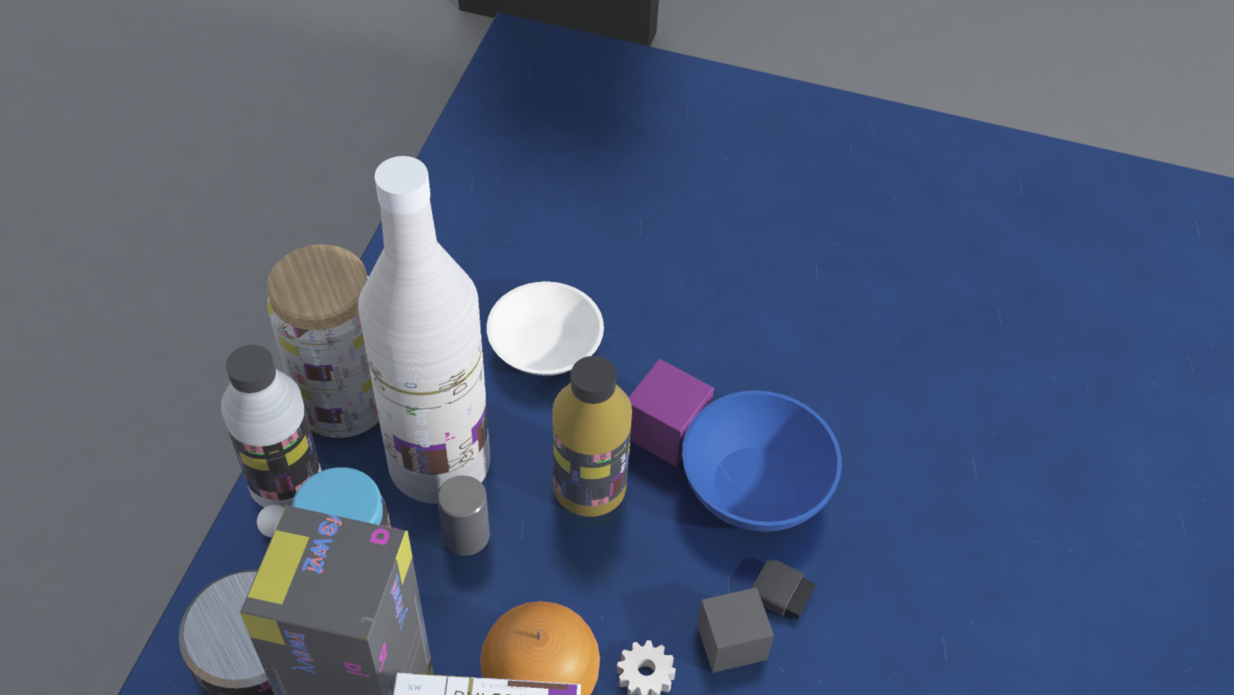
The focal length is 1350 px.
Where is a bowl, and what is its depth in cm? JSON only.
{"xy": [545, 327], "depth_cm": 108.3}
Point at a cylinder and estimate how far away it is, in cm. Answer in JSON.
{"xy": [464, 515], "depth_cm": 91.8}
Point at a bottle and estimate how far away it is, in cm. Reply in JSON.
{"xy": [423, 343], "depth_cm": 83.7}
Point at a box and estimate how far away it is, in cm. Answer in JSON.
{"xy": [336, 607], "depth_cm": 71.6}
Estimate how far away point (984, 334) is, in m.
1.10
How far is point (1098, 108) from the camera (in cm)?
215.4
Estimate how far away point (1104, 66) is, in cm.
221.6
